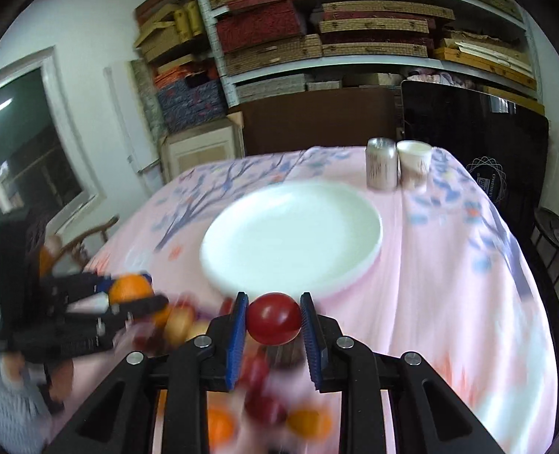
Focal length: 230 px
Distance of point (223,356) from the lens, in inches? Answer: Looks like 2.7 inches.
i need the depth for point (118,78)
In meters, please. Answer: I'd say 0.972 meters.
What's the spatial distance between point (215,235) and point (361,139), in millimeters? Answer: Looks like 997 millimeters.
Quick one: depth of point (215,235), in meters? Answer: 0.350 meters, roughly.
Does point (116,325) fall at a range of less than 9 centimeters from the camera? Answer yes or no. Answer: no
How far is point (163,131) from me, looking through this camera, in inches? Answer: About 57.0 inches from the camera.
